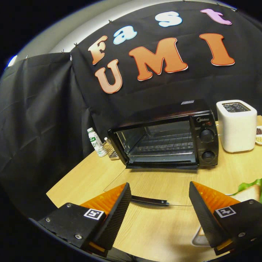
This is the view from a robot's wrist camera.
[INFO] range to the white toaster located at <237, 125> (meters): 0.242
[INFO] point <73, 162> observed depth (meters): 0.981
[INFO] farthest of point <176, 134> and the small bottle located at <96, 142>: small bottle located at <96, 142>
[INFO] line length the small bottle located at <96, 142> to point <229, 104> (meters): 0.640
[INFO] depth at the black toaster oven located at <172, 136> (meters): 0.458
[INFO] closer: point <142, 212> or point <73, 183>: point <142, 212>
